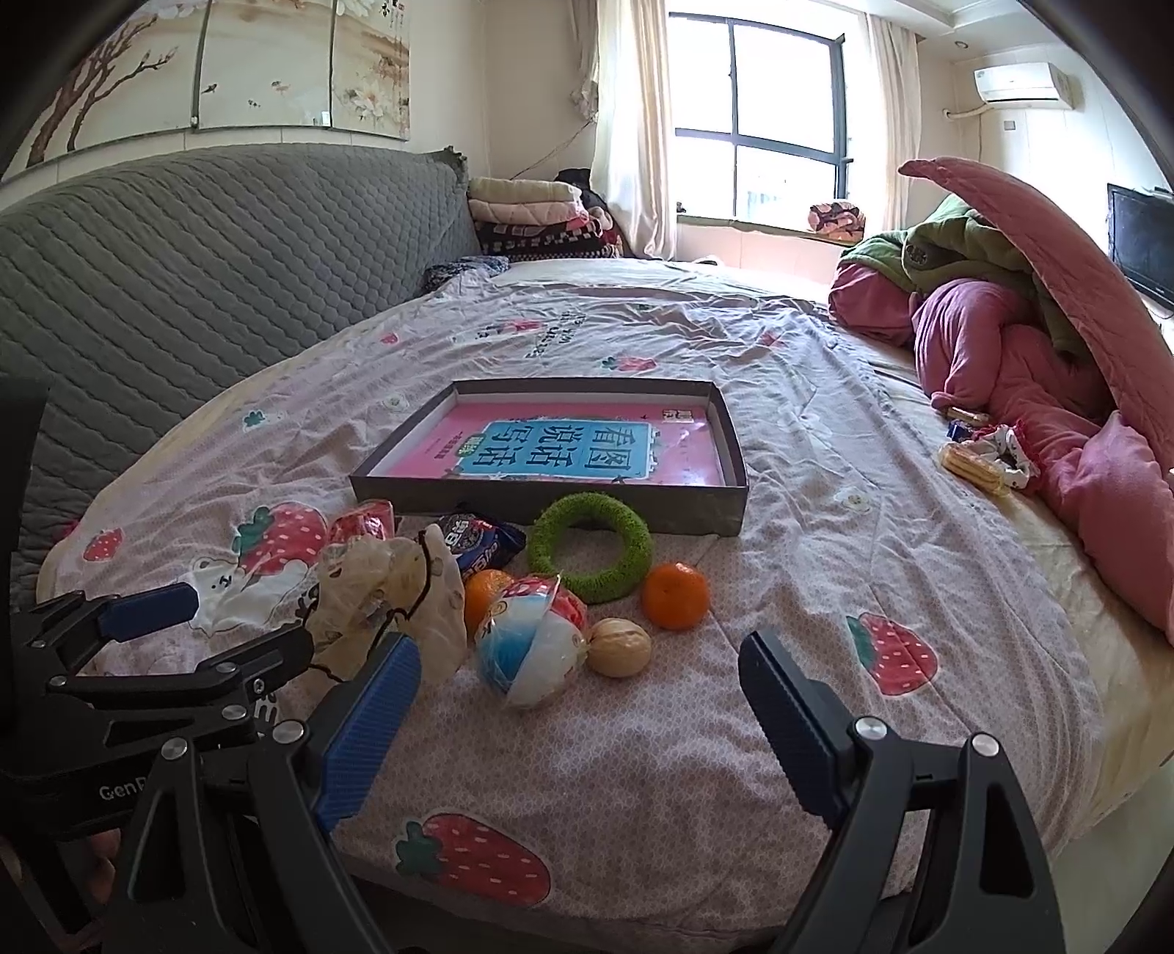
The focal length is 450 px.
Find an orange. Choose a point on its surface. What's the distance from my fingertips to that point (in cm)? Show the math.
Where the fingertips would meet: at (586, 637), depth ≈ 12.9 cm
Orange: at (674, 597), depth ≈ 24.0 cm
Forward = object depth − fingertip depth = 24.0 − 12.9 = 11.1 cm
Right of the fingertips ≈ 4.9 cm
Down from the fingertips ≈ 0.9 cm
Straight-line distance = √(forward² + right² + down²) = √(11.1² + 4.9² + 0.9²) = 12.2 cm
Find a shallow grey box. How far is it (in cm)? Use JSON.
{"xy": [695, 511], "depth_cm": 29.7}
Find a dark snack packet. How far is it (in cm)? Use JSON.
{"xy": [483, 544], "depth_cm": 27.2}
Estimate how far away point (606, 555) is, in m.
0.290
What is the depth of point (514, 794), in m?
0.172
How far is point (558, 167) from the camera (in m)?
2.210
